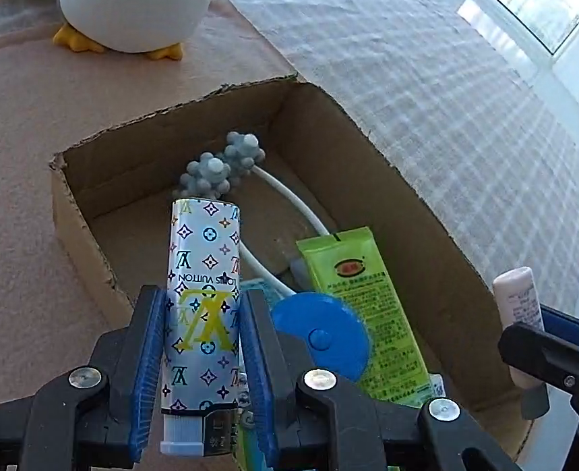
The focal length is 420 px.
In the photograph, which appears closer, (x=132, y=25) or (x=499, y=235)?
(x=132, y=25)

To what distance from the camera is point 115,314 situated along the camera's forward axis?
0.159 meters

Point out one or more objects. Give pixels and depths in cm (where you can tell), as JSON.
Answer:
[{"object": "open cardboard box", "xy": [92, 229]}, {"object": "white patterned tube", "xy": [203, 303], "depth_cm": 11.9}]

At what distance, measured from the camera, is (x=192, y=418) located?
108 mm

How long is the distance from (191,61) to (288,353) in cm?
28.2

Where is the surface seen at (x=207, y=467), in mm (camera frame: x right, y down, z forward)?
(-33, 111, 173)

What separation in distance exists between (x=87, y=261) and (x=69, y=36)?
0.204 meters

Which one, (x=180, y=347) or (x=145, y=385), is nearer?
(x=145, y=385)

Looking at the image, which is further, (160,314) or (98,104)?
(98,104)

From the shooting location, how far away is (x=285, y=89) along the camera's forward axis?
24.8 cm

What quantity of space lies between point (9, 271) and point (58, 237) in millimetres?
33

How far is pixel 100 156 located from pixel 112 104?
4.00 inches

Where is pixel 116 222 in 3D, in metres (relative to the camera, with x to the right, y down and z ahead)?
(-0.094, -0.006, 0.212)

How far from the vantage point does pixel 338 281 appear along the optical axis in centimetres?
21.1

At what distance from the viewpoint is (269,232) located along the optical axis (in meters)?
0.254

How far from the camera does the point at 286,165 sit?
28.6 centimetres

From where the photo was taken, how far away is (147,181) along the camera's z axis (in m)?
0.217

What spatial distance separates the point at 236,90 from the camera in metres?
0.214
